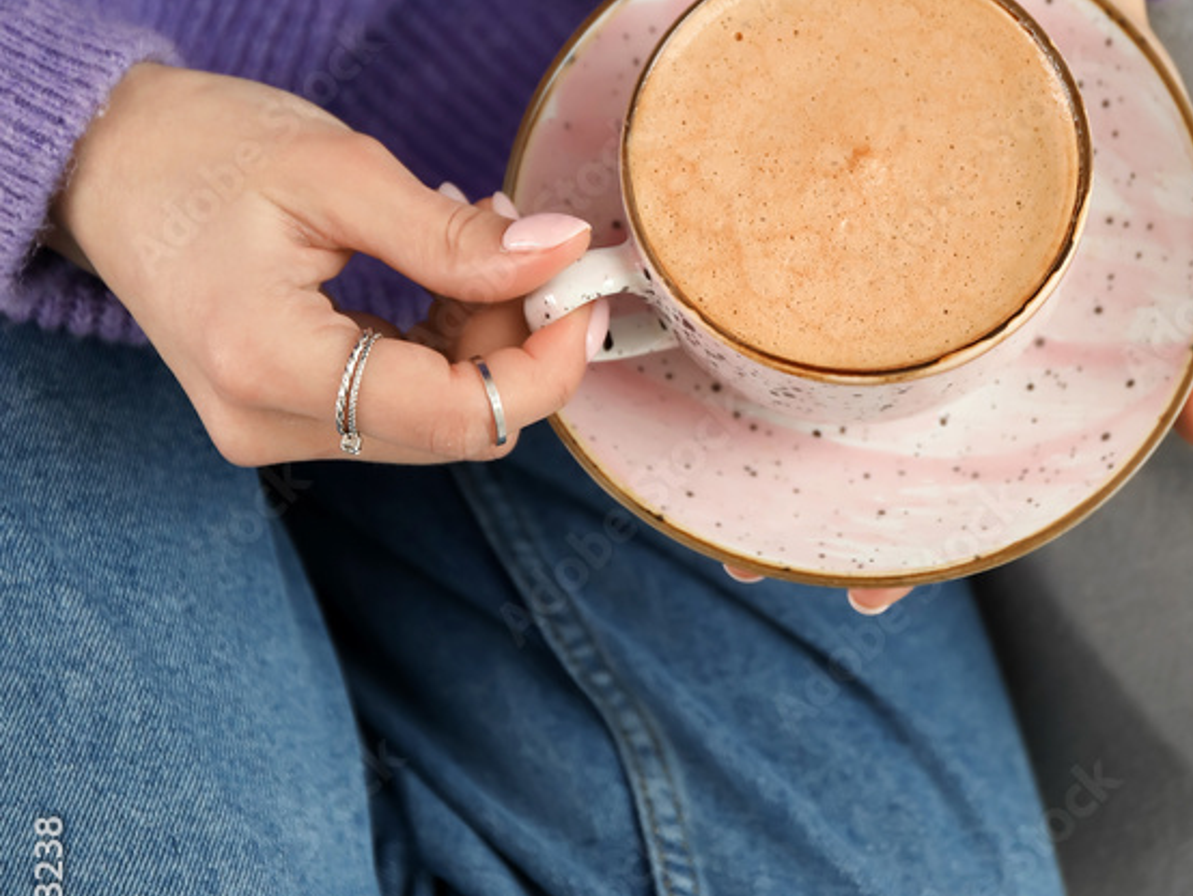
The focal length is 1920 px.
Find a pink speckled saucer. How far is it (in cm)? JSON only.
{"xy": [963, 442], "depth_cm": 43.4}
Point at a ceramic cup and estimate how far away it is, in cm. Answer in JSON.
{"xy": [765, 365], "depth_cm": 38.3}
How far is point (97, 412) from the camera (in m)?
0.49
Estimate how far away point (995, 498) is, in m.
0.43
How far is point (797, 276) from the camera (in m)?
0.40
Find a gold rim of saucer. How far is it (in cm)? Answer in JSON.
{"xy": [1028, 537], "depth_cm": 41.6}
